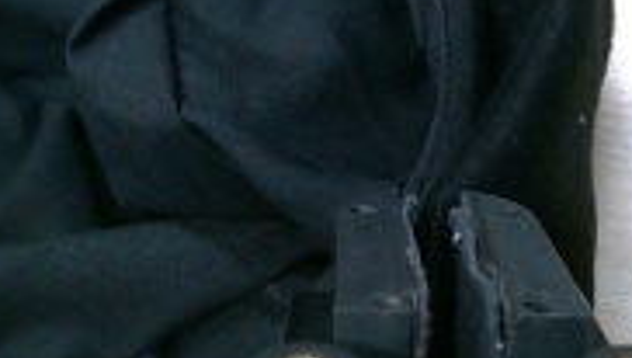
From the viewpoint of this photo, the surface at (50, 262) is 139mm away.
The vector from the surface at (626, 116) to the surface at (112, 151) has a length of 104mm.
The surface at (626, 116) sits deeper in the scene than the surface at (296, 161), by 35mm.
